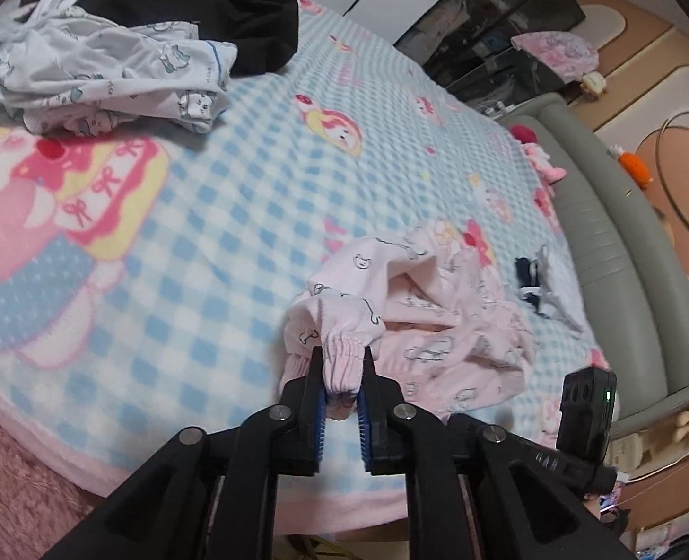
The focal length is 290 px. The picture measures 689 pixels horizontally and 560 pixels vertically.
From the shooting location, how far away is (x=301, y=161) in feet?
0.94

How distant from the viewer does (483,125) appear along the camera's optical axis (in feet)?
3.11

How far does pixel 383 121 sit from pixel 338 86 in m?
0.11

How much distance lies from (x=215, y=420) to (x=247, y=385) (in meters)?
0.03

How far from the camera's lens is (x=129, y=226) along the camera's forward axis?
14.4 centimetres

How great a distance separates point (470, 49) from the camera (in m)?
1.41

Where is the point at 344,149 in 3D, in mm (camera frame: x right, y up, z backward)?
(1, 165, -345)

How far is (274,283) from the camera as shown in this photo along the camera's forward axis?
20.0 centimetres

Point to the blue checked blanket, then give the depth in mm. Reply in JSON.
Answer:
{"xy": [232, 212], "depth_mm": 203}

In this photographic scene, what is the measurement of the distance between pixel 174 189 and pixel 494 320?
0.40m

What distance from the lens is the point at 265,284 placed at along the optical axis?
0.640ft

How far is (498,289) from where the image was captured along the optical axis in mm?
444

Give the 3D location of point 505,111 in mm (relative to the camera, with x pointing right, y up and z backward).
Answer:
(884, 914, -1220)

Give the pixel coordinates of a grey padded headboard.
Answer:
[628,269]

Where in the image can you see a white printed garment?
(109,79)

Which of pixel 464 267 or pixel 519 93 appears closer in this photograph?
pixel 464 267

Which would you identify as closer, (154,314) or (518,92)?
(154,314)

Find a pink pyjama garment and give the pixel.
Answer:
[432, 314]

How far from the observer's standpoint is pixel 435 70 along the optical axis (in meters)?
1.60

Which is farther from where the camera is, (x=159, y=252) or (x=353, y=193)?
(x=353, y=193)

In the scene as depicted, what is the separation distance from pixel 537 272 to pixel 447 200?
0.26 meters
